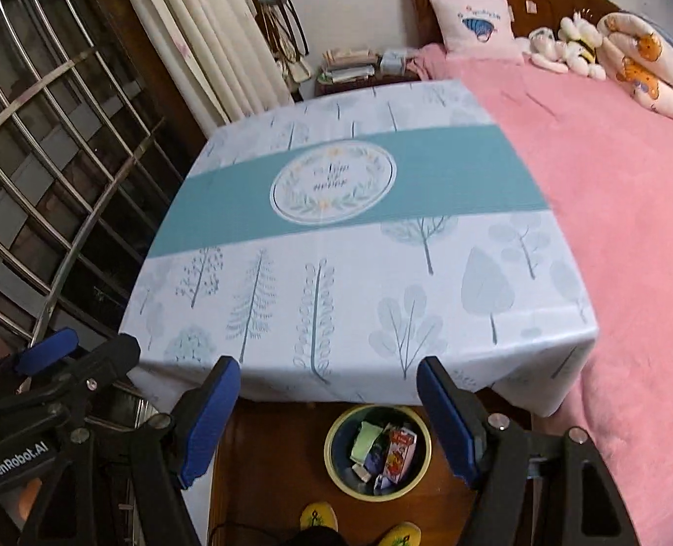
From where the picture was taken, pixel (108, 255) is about 24 inches away.
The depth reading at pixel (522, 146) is 23 inches.
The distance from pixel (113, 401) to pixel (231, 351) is 22 inches.
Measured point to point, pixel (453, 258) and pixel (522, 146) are 20 inches apart.
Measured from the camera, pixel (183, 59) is 24 inches away.
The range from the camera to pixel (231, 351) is 12 inches.
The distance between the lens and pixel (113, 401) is 22 inches.
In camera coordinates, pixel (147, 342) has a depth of 14 inches.
